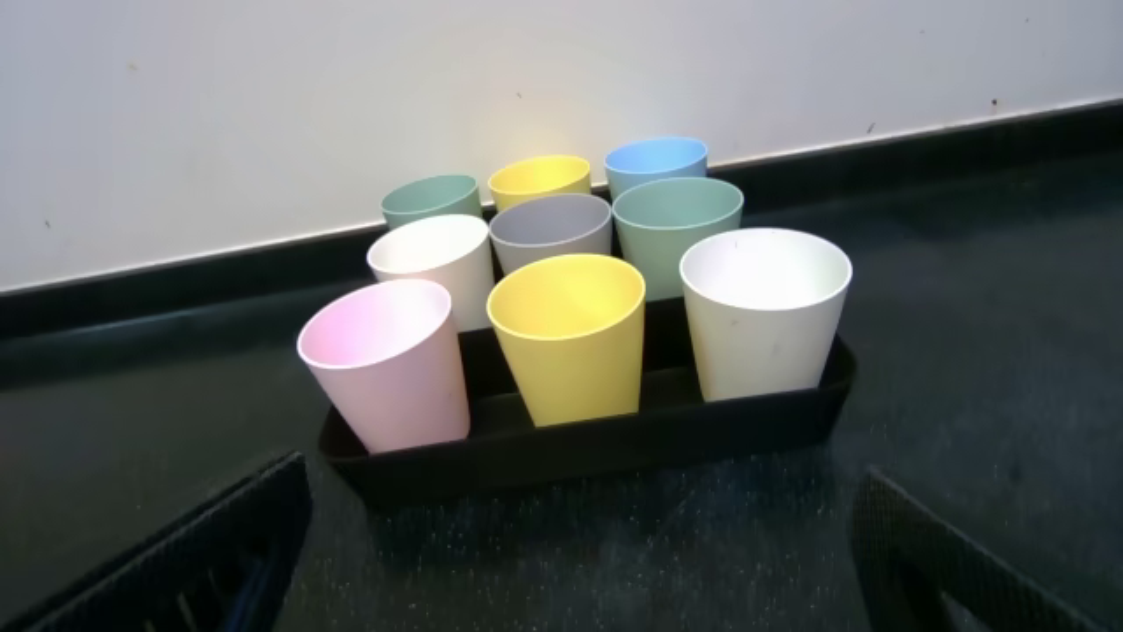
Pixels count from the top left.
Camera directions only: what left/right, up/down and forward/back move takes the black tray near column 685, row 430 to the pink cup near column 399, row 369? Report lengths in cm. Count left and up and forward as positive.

+13.5, +3.1, -1.5

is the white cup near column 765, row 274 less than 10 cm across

Yes

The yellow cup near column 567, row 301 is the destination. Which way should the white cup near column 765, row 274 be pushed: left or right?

left

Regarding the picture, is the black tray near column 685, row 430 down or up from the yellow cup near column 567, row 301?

down

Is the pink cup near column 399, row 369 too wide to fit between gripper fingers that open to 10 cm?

No

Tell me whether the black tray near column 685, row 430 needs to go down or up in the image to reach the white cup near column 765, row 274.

up

